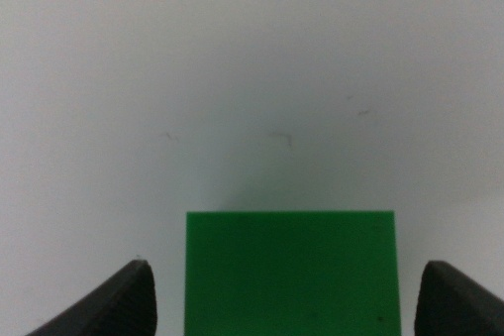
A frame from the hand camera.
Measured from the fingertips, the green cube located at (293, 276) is 0.6 cm away.
